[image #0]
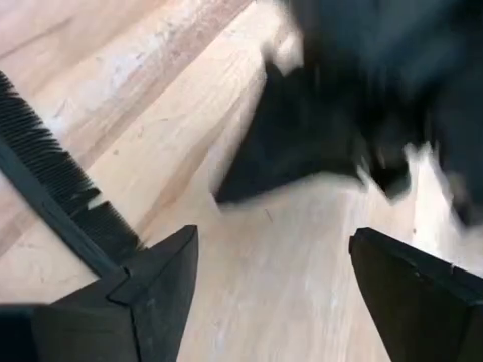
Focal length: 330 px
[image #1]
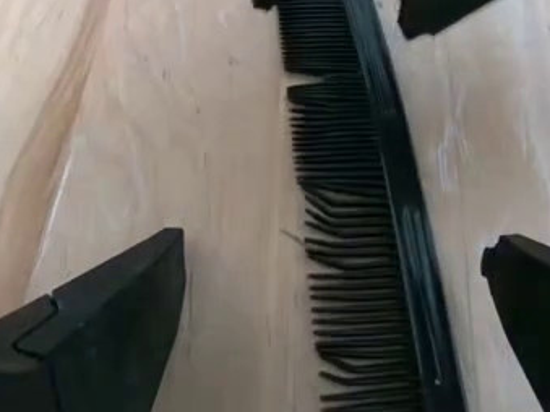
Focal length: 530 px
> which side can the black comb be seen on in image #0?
left
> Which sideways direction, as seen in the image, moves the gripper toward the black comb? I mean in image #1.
right
